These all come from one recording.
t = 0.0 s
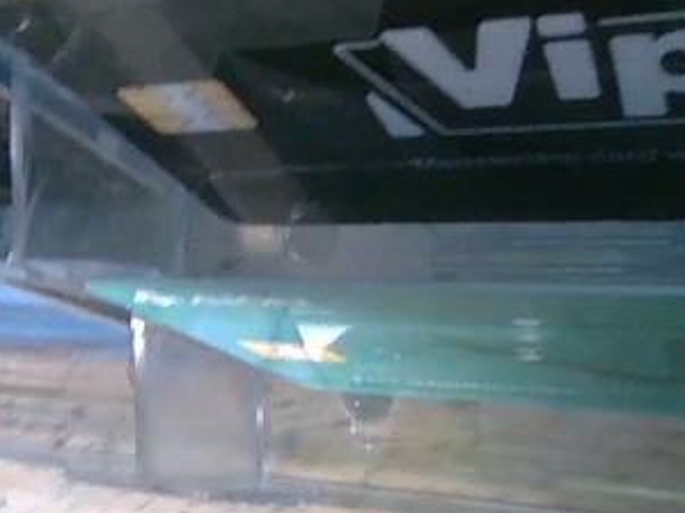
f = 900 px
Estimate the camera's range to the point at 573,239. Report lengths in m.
0.111m.
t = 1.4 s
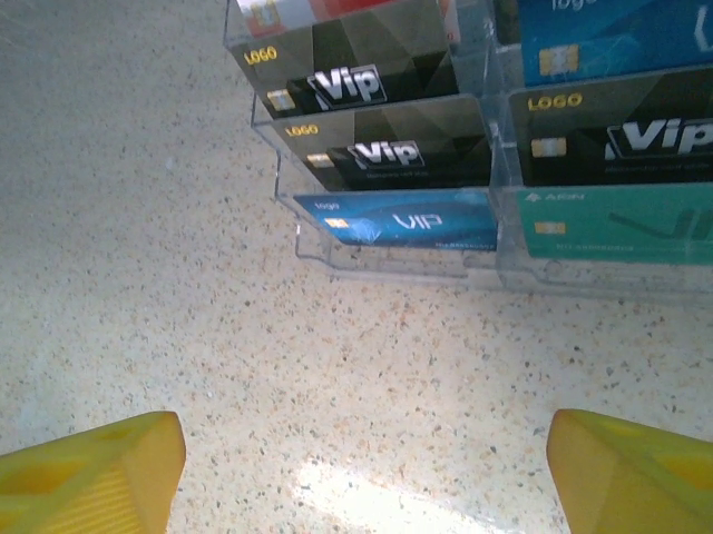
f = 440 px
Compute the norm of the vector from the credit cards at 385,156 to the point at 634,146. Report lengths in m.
0.089m.
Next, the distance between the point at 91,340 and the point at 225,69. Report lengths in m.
0.232m.
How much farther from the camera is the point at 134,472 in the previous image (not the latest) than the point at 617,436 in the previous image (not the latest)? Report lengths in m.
0.028m.
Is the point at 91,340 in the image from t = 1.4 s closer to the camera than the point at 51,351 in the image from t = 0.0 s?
Nope.
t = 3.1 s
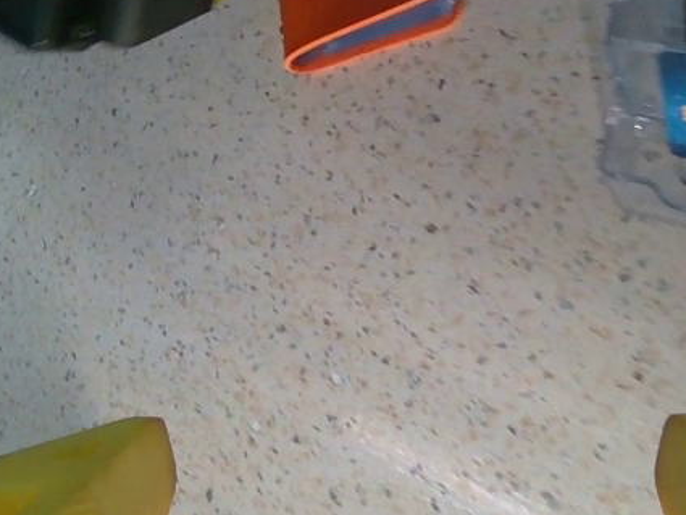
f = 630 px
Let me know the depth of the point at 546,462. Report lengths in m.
0.182m.
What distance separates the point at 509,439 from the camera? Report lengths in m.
0.188m.
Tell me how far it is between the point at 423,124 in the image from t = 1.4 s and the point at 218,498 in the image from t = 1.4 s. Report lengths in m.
0.239m.
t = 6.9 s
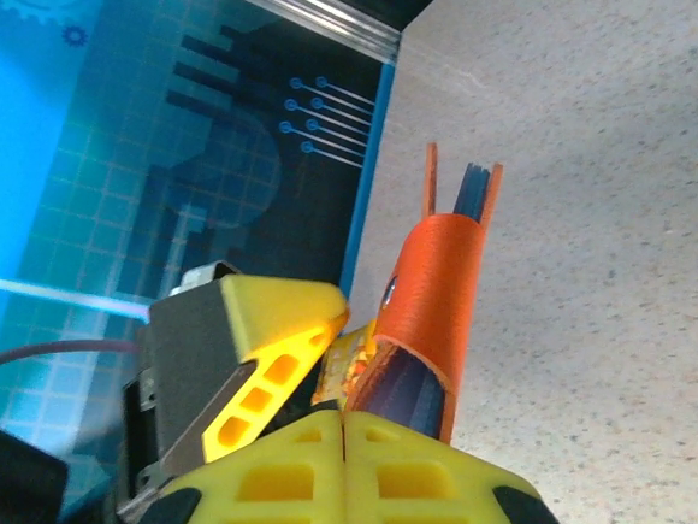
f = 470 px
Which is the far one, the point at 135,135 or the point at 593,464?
The point at 135,135.
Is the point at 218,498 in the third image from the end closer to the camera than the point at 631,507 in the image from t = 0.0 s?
Nope.
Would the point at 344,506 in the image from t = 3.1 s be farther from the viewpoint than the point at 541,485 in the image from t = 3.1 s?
Yep.
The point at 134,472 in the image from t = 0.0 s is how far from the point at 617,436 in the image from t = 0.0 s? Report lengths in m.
0.075m.
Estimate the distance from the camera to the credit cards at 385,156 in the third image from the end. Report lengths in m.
0.181m.
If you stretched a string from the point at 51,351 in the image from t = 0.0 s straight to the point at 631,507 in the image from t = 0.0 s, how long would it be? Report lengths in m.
0.094m.
